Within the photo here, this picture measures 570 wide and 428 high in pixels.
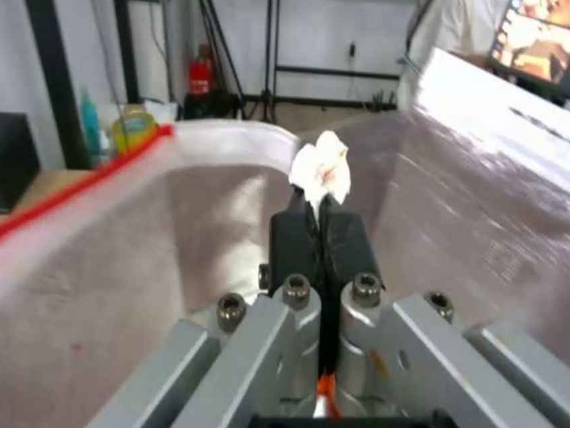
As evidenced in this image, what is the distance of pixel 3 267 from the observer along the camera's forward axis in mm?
169

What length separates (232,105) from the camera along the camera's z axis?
2368 millimetres

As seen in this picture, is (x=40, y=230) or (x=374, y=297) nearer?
(x=374, y=297)

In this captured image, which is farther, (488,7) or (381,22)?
(381,22)

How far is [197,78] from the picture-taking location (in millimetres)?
2404

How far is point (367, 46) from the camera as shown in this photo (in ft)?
9.319

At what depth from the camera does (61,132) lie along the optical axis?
0.777 metres

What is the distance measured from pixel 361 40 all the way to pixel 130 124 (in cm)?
235.4

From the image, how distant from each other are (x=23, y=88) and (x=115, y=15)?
523 millimetres

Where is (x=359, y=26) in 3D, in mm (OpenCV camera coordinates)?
(635, -1198, 2750)

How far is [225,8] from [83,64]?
5.949ft

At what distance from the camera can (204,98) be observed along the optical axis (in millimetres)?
2363

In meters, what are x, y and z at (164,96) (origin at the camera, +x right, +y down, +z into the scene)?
(-0.656, -0.479, 1.758)

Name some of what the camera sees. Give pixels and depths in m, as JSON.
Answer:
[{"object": "crumpled tissue", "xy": [321, 169], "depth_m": 0.134}]

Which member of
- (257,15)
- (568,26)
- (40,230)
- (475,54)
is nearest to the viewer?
(40,230)

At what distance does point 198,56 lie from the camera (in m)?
2.697

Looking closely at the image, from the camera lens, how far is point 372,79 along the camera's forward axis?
2946 millimetres

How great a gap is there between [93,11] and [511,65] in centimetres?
131.6
